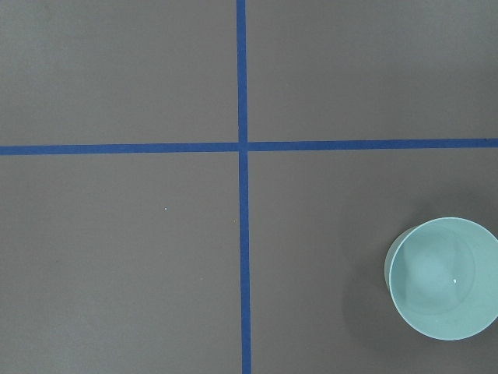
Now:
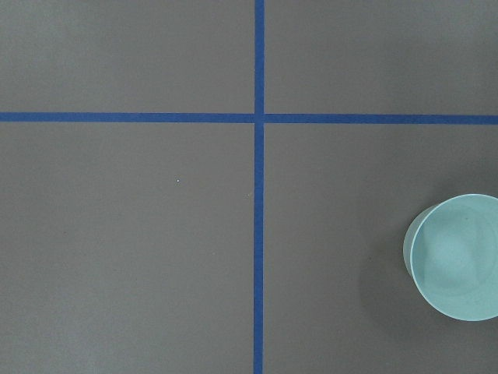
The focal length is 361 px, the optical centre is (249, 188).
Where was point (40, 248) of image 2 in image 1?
[34, 276]
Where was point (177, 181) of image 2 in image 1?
[166, 208]
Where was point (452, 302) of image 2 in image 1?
[433, 321]
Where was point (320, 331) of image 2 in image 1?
[306, 351]
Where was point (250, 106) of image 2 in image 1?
[234, 135]
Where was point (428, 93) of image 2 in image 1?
[405, 119]
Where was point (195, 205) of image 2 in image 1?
[183, 231]
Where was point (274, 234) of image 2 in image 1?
[260, 258]
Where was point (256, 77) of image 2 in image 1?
[239, 108]
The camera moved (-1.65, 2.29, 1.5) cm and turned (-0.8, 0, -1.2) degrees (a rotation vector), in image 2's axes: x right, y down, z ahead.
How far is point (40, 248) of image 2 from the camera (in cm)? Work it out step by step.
Match in image 1: (34, 276)
Lens distortion: small
With the camera's turn undone = (34, 276) rotated by (0.8, 0, 1.2) degrees = (33, 266)
Disparity in y = 266 - 248 = 18 px
Pixels from centre = 266 - 188 = 78 px
Depth = (focal length × move down - pixels from centre × move ahead) / disparity = (361 × 2.29 - 78 × 1.5) / 18 = (826.69 - 117) / 18 = 709.69 / 18 = 39.4 cm
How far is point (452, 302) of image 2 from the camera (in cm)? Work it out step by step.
Match in image 1: (433, 321)
Lens distortion: small
With the camera's turn undone = (433, 321) rotated by (0.8, 0, 1.2) degrees = (429, 319)
Disparity in x = 429 - 452 = -23 px
Pixels from centre = 429 - 249 = 180 px
Depth = (focal length × move right - pixels from centre × move ahead) / disparity = (361 × (-1.65) - 180 × 1.5) / (-23) = (-595.65 - 270) / (-23) = -865.65 / (-23) = 37.6 cm
